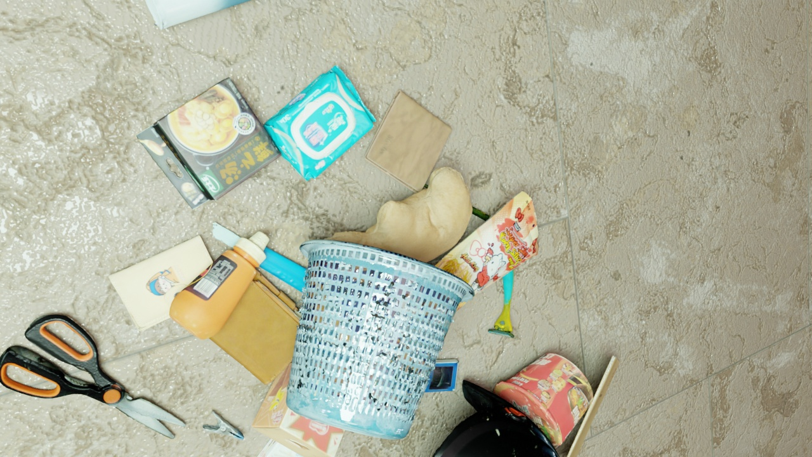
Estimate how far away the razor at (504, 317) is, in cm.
94.8
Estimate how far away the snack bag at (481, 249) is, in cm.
88.1
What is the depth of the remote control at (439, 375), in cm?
90.3
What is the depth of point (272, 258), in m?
0.77
